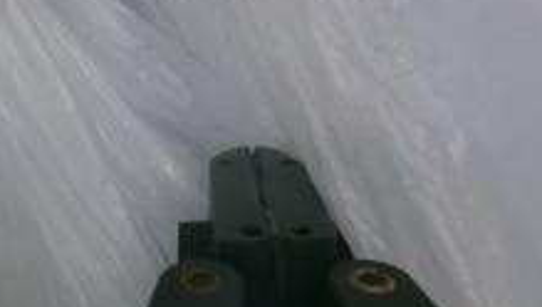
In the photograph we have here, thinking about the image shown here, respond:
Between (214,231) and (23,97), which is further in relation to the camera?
(23,97)

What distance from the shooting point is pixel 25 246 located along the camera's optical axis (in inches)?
3.97

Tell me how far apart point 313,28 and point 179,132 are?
0.124 ft

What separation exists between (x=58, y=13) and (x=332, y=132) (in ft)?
0.217

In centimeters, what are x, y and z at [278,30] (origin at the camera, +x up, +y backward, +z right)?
(2.7, -12.1, 0.1)

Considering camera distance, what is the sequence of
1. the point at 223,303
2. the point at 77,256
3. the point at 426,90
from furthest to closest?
the point at 426,90
the point at 77,256
the point at 223,303

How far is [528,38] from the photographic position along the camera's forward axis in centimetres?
15.0

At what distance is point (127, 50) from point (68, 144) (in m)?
0.025

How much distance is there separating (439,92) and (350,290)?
7.6 centimetres

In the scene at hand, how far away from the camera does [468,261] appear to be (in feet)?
0.406

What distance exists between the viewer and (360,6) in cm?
12.9

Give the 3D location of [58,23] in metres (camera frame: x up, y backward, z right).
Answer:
(0.029, -0.115, -0.047)

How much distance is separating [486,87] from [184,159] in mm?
76

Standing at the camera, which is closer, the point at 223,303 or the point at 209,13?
the point at 223,303

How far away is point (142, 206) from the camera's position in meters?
0.109

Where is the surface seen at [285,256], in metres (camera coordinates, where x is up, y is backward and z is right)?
(-0.015, -0.078, 0.002)

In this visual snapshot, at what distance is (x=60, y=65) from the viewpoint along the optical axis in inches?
4.42

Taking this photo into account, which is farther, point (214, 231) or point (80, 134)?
point (80, 134)

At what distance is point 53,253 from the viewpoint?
0.333 ft

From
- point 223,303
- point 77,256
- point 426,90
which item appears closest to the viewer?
point 223,303

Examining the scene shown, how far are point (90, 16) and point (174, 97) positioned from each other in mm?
27

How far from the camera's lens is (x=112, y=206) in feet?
0.351

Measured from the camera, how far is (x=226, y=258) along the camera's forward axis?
78mm
